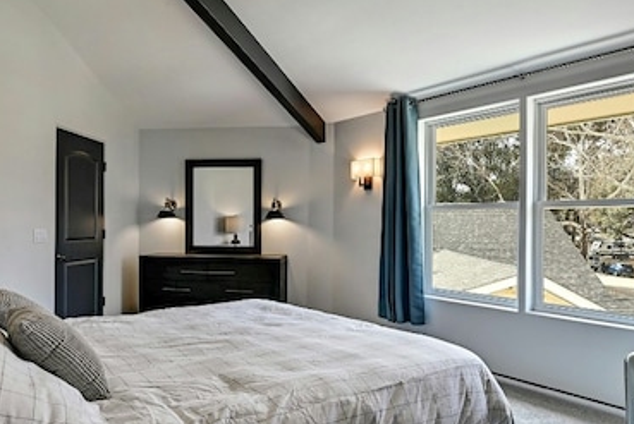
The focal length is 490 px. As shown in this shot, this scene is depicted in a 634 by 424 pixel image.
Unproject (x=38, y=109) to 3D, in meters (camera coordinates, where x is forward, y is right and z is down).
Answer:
(3.86, -2.21, -0.82)

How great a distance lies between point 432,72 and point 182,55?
2176 millimetres

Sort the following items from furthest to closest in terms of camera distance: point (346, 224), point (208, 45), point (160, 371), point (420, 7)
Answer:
point (346, 224)
point (208, 45)
point (420, 7)
point (160, 371)

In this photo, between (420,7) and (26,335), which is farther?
(420,7)

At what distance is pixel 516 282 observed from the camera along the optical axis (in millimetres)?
3888

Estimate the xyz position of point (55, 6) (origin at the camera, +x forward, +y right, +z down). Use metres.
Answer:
(3.89, -2.08, -1.64)

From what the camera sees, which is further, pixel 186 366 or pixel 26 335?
pixel 186 366

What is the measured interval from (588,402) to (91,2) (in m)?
4.65

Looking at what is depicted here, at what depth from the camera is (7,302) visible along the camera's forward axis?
5.87 ft

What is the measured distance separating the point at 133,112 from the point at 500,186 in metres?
3.78

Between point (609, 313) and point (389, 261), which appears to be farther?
point (389, 261)

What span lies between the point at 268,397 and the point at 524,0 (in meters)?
2.78

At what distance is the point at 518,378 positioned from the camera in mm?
3774

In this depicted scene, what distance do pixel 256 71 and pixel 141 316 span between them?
2.40 metres

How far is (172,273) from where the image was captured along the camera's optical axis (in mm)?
5094

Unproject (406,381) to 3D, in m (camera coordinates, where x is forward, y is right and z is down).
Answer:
(1.83, 0.33, 0.63)

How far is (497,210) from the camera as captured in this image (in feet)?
13.4

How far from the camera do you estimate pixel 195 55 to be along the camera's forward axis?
4407 millimetres

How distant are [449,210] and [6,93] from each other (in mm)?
3665

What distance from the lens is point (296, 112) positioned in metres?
4.86

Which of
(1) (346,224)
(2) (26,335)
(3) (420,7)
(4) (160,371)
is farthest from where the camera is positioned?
(1) (346,224)

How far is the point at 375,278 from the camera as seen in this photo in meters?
4.88

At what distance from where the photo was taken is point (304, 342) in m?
2.24
